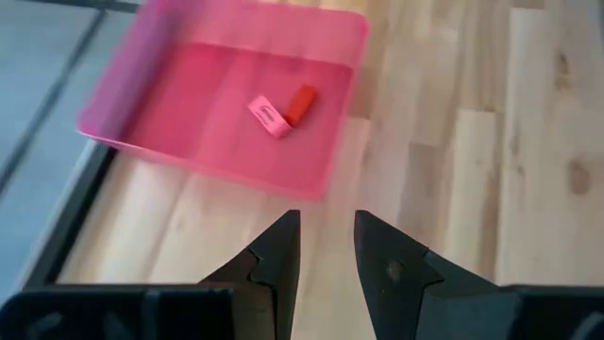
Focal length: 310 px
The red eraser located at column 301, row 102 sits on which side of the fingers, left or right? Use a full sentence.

To bring the tool in line with the red eraser located at column 301, row 102, nudge it left.

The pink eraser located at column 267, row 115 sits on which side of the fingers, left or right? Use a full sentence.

To bring the tool in line with the pink eraser located at column 267, row 115, nudge it left.

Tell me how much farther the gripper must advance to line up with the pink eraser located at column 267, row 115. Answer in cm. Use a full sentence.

The forward distance from the fingertips along the gripper's axis to the pink eraser located at column 267, row 115 is 24.1 centimeters.

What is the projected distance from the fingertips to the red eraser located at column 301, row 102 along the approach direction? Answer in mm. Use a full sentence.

The forward offset of the red eraser located at column 301, row 102 from the gripper's fingertips along the gripper's pointing direction is 246 millimeters.

